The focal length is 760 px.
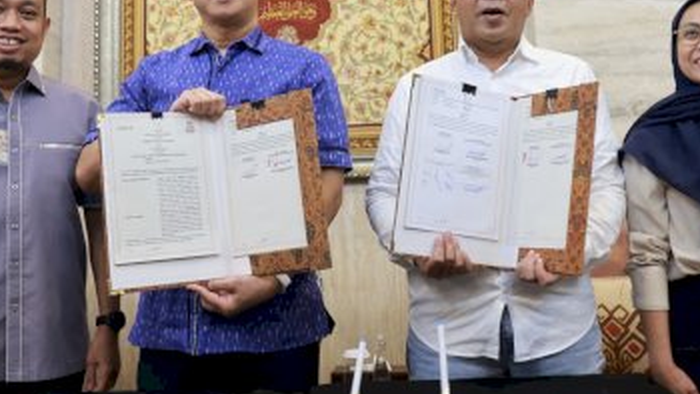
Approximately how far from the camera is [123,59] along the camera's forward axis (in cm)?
318

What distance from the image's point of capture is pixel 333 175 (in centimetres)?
163

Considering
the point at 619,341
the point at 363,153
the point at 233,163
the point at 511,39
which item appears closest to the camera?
the point at 233,163

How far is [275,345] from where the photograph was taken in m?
1.54

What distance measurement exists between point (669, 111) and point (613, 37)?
1274mm

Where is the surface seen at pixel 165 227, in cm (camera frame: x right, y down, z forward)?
(-32, 5, 135)

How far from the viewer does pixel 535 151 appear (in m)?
1.44

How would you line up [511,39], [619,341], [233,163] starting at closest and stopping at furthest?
[233,163], [511,39], [619,341]

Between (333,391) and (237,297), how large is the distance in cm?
26

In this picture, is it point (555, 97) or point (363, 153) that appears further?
point (363, 153)

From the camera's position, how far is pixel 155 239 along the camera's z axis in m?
1.35

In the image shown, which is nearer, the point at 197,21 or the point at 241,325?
the point at 241,325

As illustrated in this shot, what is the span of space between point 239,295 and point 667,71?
2130mm

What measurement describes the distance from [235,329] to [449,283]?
46 cm

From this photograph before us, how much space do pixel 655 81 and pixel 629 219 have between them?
140 centimetres

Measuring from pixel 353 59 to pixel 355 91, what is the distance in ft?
0.44

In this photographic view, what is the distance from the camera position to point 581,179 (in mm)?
1400

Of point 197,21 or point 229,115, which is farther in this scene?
point 197,21

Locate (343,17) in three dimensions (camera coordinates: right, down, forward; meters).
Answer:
(-0.03, -0.75, 3.12)

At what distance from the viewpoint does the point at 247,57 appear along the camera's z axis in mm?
1683

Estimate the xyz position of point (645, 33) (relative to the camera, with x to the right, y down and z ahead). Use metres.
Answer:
(1.14, -0.63, 2.87)

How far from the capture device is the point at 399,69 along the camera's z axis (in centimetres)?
309

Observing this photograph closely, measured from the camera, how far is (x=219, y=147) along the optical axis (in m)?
1.38
